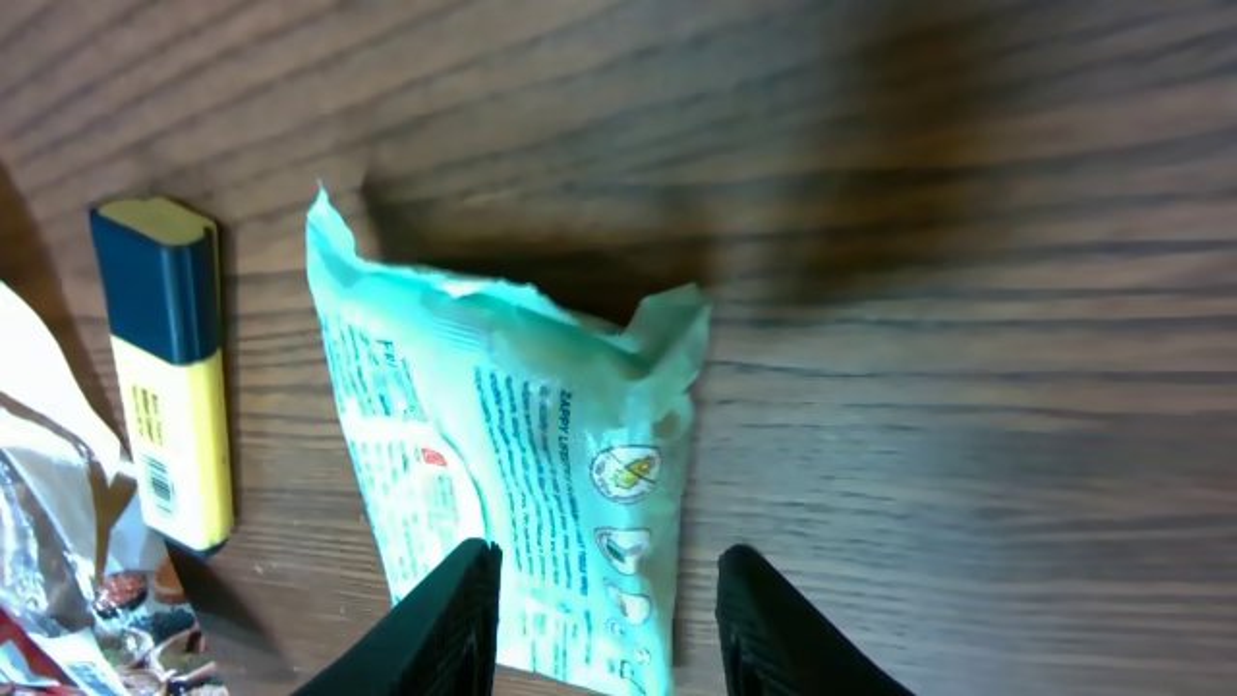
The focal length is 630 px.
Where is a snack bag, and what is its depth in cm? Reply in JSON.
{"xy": [513, 405], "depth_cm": 11.1}
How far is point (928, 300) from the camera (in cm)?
10.5
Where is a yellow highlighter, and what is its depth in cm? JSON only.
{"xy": [157, 240], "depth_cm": 13.3}
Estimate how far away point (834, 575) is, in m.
0.138
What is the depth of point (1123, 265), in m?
0.094
